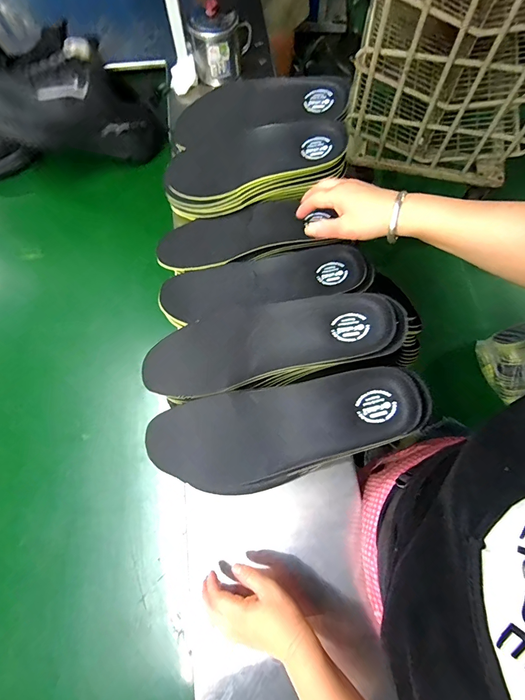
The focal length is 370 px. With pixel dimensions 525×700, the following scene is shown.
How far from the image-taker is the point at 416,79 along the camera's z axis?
1.180 metres

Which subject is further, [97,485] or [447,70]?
[447,70]

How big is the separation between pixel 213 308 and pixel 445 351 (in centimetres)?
99.1

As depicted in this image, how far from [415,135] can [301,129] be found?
1134 mm

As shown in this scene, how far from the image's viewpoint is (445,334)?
1245mm

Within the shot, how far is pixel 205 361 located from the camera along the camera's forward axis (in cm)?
49.1

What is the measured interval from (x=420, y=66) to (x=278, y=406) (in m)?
1.297

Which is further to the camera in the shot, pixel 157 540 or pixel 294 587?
pixel 157 540

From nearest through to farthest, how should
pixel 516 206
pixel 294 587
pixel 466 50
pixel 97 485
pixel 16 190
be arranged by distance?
pixel 516 206
pixel 294 587
pixel 97 485
pixel 16 190
pixel 466 50

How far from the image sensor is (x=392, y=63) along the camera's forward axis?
1.134m

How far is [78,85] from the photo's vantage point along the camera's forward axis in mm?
577

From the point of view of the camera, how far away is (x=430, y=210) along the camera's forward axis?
35.8 cm

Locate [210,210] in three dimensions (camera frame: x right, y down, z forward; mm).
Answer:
(-81, -218, 567)

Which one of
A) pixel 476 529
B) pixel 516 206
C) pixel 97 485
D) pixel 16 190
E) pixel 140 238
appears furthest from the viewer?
pixel 16 190

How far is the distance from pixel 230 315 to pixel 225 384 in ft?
0.343

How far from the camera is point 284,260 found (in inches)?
20.48

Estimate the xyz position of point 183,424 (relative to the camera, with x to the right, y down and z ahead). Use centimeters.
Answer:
(-9.9, 9.2, 45.7)

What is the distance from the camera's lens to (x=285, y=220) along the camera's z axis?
0.522m

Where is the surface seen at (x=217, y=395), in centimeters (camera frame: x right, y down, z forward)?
(-5.6, 5.8, 46.1)

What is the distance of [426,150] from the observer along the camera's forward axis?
140.5 cm

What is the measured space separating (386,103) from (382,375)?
1279 mm

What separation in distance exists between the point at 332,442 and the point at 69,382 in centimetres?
41.3

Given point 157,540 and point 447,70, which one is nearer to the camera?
point 157,540
